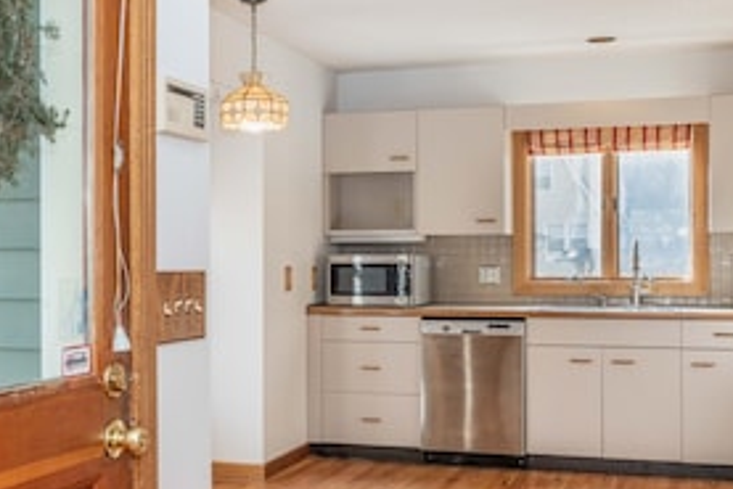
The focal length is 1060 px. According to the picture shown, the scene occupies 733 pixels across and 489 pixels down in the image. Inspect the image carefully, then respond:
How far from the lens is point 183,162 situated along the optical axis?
2144 mm

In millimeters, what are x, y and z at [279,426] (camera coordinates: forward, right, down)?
(5957, -498, 1035)

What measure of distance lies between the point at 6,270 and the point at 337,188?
5.31 metres

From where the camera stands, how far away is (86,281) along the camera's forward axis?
5.91ft

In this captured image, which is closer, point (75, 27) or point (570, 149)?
point (75, 27)

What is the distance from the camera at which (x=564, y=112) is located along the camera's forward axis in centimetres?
648

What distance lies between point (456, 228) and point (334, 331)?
98cm

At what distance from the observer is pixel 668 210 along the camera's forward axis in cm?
652

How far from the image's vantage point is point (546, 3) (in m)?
5.19

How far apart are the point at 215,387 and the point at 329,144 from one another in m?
1.80

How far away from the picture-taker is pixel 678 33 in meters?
5.95

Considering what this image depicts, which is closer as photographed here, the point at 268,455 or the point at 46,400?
the point at 46,400

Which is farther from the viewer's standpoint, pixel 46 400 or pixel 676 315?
pixel 676 315

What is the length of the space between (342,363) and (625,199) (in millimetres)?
2010

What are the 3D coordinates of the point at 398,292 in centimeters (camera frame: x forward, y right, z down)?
(643, 19, 29)

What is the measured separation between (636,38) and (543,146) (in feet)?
2.92

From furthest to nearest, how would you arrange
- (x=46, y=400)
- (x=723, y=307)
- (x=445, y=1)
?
1. (x=723, y=307)
2. (x=445, y=1)
3. (x=46, y=400)

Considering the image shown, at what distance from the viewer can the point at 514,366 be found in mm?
6087

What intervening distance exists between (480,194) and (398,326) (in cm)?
96

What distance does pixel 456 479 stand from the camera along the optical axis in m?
5.78

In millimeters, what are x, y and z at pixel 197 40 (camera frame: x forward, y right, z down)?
(2210, -357, -427)

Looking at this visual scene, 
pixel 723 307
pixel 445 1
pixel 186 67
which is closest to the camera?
pixel 186 67

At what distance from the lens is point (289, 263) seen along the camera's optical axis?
618 centimetres
